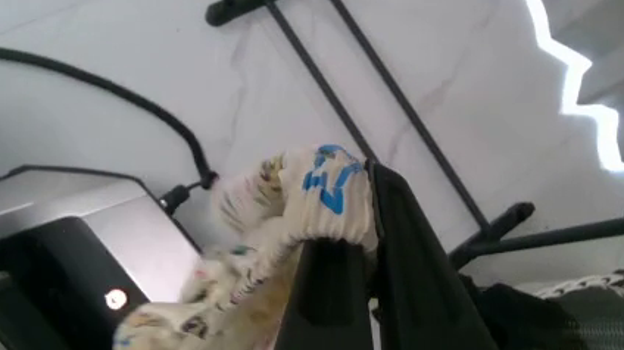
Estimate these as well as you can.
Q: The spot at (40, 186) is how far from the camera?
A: 64.4 centimetres
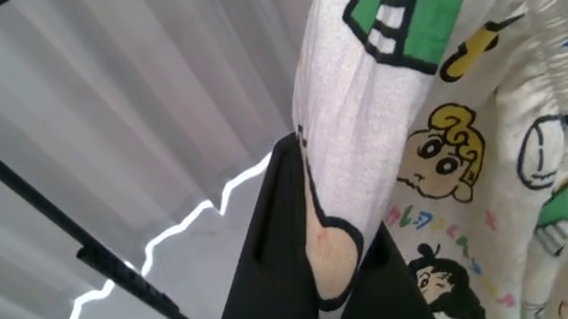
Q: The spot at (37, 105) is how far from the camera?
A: 107.3 centimetres
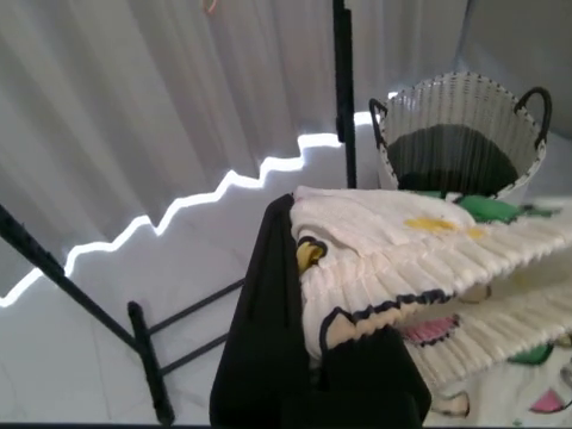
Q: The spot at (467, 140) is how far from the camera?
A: 113.3 centimetres
